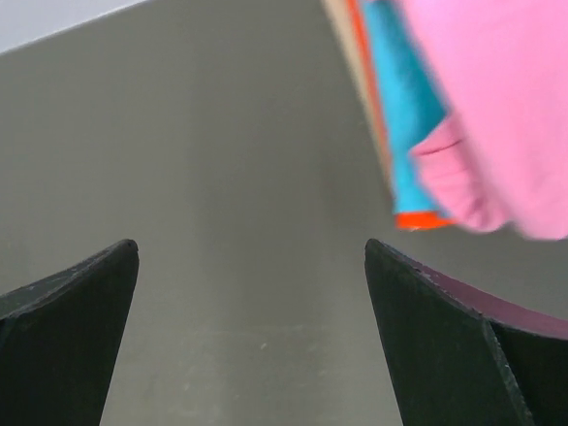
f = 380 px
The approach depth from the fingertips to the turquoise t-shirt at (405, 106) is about 130 millimetres.
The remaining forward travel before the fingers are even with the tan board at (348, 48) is 228 millimetres.
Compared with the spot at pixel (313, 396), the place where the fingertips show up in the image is higher.
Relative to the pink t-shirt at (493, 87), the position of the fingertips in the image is lower.
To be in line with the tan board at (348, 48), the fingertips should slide 81 millimetres right.
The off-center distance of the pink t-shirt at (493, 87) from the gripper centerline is 122 millimetres right.
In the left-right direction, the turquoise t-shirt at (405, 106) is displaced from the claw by 102 millimetres right.
